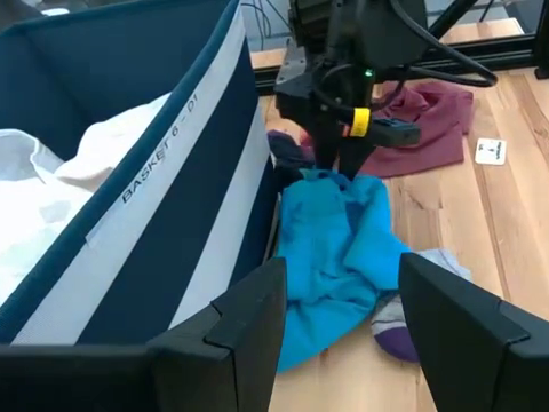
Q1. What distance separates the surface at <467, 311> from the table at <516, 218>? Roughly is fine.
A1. Measured in 3D, the distance from the surface at <467, 311> to the table at <516, 218> is 40 cm.

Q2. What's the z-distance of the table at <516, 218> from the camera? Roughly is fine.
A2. Along the camera's viewing axis, the table at <516, 218> is 39 cm out.

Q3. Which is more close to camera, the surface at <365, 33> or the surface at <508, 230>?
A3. Depth-wise, of the surface at <365, 33> and the surface at <508, 230>, the nearer is the surface at <365, 33>.

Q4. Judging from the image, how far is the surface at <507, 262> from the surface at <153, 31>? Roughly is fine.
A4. The surface at <507, 262> and the surface at <153, 31> sit about 41 cm from each other.

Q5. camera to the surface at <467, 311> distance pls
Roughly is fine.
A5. The surface at <467, 311> appears at a camera distance of 7 cm.

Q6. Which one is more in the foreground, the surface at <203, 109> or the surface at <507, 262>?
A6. Out of the surface at <203, 109> and the surface at <507, 262>, closest to the camera is the surface at <203, 109>.

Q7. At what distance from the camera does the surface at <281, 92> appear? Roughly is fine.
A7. In camera coordinates, the surface at <281, 92> has a depth of 36 cm.

